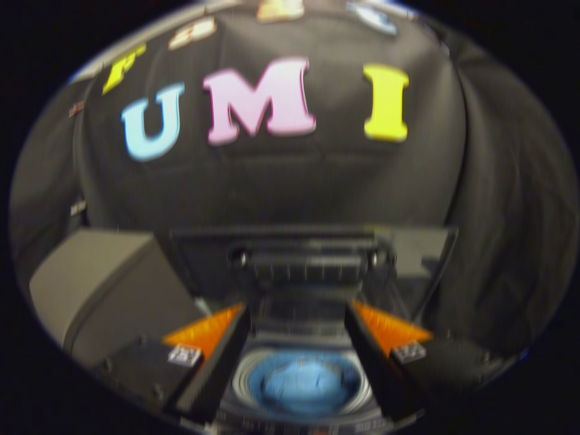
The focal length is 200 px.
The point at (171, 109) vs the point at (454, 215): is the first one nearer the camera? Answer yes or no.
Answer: Yes.
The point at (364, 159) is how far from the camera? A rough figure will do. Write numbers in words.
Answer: Six hundred eleven millimetres.
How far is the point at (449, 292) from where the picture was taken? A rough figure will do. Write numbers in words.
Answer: Six hundred fifty-four millimetres.
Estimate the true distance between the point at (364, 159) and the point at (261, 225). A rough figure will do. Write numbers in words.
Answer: Four hundred sixty-four millimetres.
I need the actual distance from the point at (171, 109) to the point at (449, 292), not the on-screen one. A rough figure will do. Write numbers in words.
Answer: One thousand five hundred five millimetres.
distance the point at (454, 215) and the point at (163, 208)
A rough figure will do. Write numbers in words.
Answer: One thousand two hundred ninety-one millimetres.
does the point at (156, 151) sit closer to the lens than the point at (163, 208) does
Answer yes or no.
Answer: Yes.
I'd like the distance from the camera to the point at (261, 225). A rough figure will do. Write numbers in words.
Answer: Seven hundred fifty-five millimetres.
